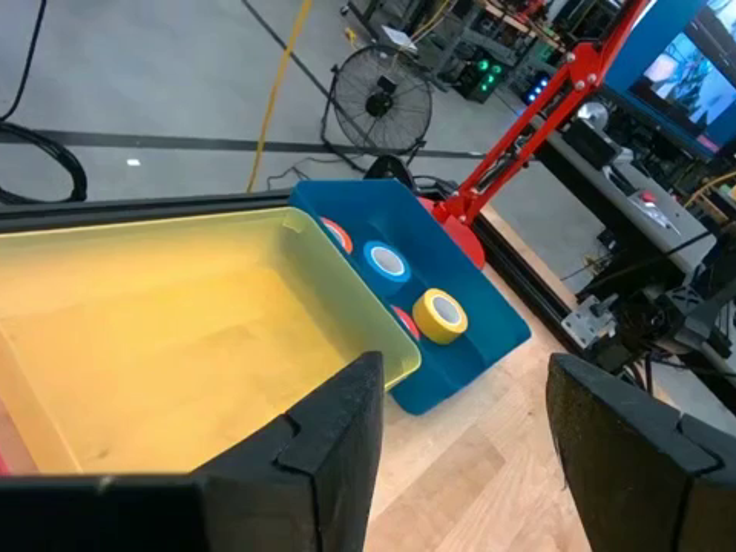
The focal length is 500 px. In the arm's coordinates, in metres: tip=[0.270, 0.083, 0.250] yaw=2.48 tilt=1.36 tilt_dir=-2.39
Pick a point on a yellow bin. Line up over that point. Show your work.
Yellow bin: at (158, 328)
Going straight down, the gripper lands: below the picture
Offset right in the picture ≈ -0.069 m
Offset up in the picture ≈ 0.198 m
Picture right, in the arm's axes = (cos(yaw), sin(yaw)) = (cos(2.48), sin(2.48)) = (-0.789, 0.614)
Picture up, in the arm's axes = (-sin(yaw), cos(yaw)) = (-0.614, -0.789)
Move = offset right × picture right + offset up × picture up = -0.069 × (-0.789, 0.614) + 0.198 × (-0.614, -0.789) = (-0.067, -0.199) m
Target = tip + move = (0.270, 0.083) + (-0.067, -0.199) = (0.203, -0.116) m
Distance to move = √((-0.067)² + (-0.199)²) = 0.210 m
Lined up before moving (within 0.02 m)? 0.210 ≥ 0.02, so no
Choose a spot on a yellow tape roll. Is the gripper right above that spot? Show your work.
Yellow tape roll: at (437, 312)
Going straight down, the gripper lands: below the picture
Offset right in the picture ≈ 0.164 m
Offset up in the picture ≈ 0.347 m
Picture right, in the arm's axes = (cos(yaw), sin(yaw)) = (cos(2.48), sin(2.48)) = (-0.789, 0.614)
Picture up, in the arm's axes = (-sin(yaw), cos(yaw)) = (-0.614, -0.789)
Move = offset right × picture right + offset up × picture up = 0.164 × (-0.789, 0.614) + 0.347 × (-0.614, -0.789) = (-0.342, -0.173) m
Target = tip + move = (0.270, 0.083) + (-0.342, -0.173) = (-0.072, -0.090) m
Distance to move = √((-0.342)² + (-0.173)²) = 0.383 m
Lined up (within 0.02 m)? 0.383 ≥ 0.02, so no
